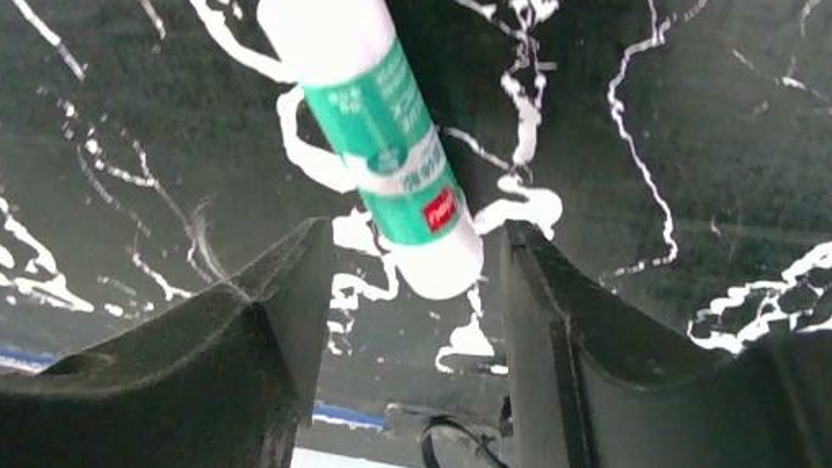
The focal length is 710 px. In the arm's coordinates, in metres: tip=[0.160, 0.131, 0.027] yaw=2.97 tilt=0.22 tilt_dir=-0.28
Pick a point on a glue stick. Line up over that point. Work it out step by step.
Glue stick: at (373, 123)
Where the gripper would land: (411, 233)
Error right in the picture ~ -0.006 m
Error up in the picture ~ 0.033 m
Picture right, in the arm's axes = (cos(yaw), sin(yaw)) = (cos(2.97), sin(2.97)) = (-0.985, 0.171)
Picture up, in the arm's axes = (-sin(yaw), cos(yaw)) = (-0.171, -0.985)
Move = error right * picture right + error up * picture up = -0.006 * (-0.985, 0.171) + 0.033 * (-0.171, -0.985) = (0.000, -0.034) m
New position = tip + move = (0.160, 0.131) + (0.000, -0.034) = (0.160, 0.097) m
Distance to move = sqrt(0.000**2 + (-0.034)**2) = 0.034 m
Lined up to begin with (within 0.02 m)? 0.034 >= 0.02, so no
